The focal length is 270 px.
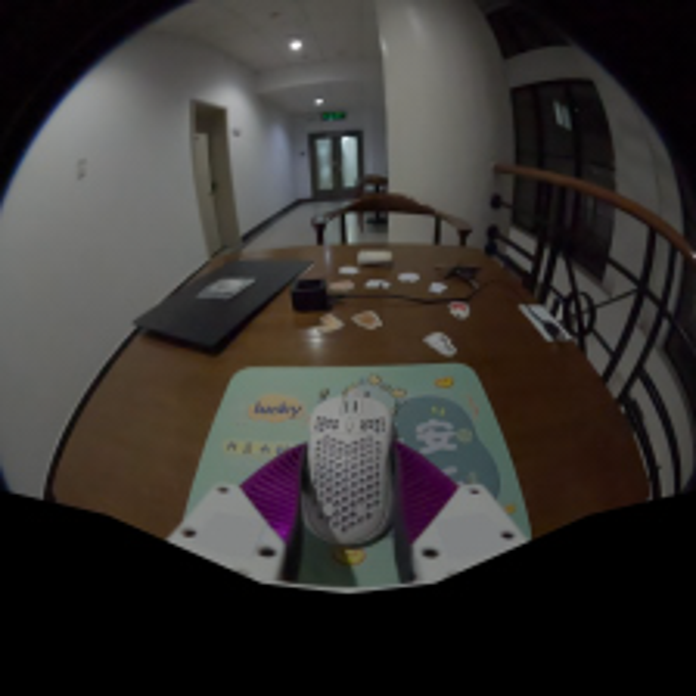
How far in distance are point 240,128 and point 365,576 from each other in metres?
4.52

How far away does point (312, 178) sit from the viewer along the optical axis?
236.60 inches

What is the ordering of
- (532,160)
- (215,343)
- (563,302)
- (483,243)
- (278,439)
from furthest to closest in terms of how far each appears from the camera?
(532,160)
(483,243)
(563,302)
(215,343)
(278,439)

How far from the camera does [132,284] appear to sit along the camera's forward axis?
5.153 ft

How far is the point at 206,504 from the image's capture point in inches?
3.18

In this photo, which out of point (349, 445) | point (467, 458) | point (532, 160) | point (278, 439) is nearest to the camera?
point (349, 445)

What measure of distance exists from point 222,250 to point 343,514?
4.01 metres

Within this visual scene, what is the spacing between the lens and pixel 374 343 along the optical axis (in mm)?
317

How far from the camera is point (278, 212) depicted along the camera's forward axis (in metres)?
5.05

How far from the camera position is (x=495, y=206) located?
3.925ft

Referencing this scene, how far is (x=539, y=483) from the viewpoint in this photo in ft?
0.52

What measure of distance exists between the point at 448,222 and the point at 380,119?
256.00 inches

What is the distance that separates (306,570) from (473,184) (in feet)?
5.28

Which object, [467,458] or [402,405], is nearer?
[467,458]

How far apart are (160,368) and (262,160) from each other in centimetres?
497.7

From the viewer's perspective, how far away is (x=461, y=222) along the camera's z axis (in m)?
0.96

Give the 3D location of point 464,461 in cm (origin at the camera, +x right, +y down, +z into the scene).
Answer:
(9.1, 9.0, 18.6)

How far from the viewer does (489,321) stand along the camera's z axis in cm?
34.8

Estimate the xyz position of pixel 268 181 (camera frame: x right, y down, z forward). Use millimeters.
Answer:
(-1498, -3104, 4264)

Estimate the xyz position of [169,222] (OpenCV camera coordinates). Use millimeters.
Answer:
(-1667, -1162, 1910)

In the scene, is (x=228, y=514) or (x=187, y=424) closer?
(x=228, y=514)

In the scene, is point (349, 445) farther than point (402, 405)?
No

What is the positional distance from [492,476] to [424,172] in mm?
1602
